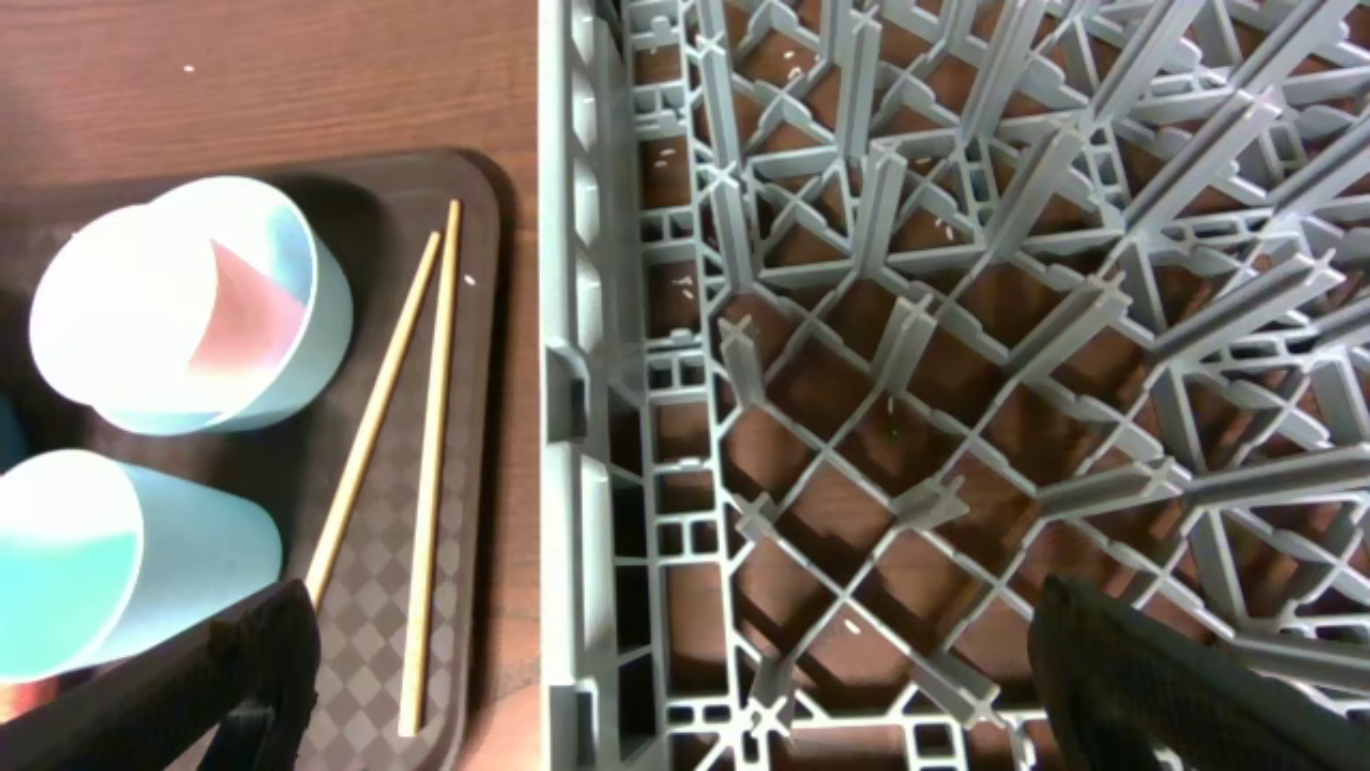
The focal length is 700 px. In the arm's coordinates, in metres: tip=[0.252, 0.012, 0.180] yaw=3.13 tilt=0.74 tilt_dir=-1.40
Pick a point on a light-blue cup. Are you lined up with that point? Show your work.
Light-blue cup: pixel (82, 527)
Where the gripper would land if lowered straight down: (762, 611)
Error right in the picture ≈ -0.263 m
Error up in the picture ≈ 0.030 m
Picture right, in the arm's axes = (cos(yaw), sin(yaw)) = (cos(3.13), sin(3.13)) = (-1.000, 0.012)
Picture up, in the arm's axes = (-sin(yaw), cos(yaw)) = (-0.012, -1.000)
Move = error right × picture right + error up × picture up = -0.263 × (-1.000, 0.012) + 0.030 × (-0.012, -1.000) = (0.263, -0.033) m
New position = tip + move = (0.252, 0.012) + (0.263, -0.033) = (0.515, -0.021) m
Distance to move = √(0.263² + (-0.033)²) = 0.265 m
Lined up (within 0.02 m)? 0.265 ≥ 0.02, so no
